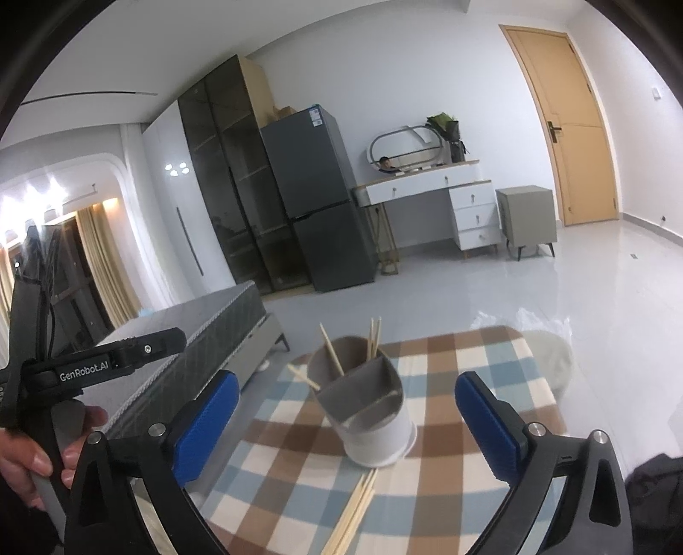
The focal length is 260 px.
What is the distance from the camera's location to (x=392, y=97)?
5.680 ft

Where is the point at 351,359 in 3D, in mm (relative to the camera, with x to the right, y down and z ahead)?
(5, 87, 359)

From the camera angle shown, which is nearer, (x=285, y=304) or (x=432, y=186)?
(x=432, y=186)

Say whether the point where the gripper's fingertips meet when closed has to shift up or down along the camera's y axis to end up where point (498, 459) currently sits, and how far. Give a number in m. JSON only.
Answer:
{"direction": "down", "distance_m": 0.019}

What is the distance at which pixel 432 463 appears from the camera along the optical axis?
0.304m

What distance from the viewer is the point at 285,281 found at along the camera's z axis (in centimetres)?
224.3

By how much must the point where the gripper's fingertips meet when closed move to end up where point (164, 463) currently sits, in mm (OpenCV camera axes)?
(-54, 11, -79)

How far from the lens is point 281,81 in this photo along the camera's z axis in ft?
5.930

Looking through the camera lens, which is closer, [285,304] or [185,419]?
[185,419]

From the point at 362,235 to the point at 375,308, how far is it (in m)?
0.597

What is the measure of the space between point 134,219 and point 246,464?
2.929 m

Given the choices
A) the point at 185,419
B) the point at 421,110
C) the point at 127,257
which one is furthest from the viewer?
the point at 127,257

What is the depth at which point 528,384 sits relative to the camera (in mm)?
354

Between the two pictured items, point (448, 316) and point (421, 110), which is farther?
point (421, 110)

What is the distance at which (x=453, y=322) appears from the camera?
1.194 metres

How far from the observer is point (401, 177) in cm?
163.7

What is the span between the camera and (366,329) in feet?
4.580

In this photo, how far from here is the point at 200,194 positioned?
2.016 meters

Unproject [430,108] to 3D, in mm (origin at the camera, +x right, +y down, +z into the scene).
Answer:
(690, -1571, 1707)

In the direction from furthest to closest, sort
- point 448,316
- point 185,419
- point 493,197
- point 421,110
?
1. point 421,110
2. point 493,197
3. point 448,316
4. point 185,419

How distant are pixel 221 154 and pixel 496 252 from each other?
239.1 centimetres

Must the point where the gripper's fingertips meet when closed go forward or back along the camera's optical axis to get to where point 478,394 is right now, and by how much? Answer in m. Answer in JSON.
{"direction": "back", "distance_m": 0.041}

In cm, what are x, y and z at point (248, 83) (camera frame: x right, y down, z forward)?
(-83.1, -178.3, 153.4)

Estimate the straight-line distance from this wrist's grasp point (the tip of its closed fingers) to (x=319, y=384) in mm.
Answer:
215

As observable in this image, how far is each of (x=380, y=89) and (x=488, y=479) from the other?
8.155 feet

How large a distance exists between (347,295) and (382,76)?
1.915 metres

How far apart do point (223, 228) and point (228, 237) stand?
90mm
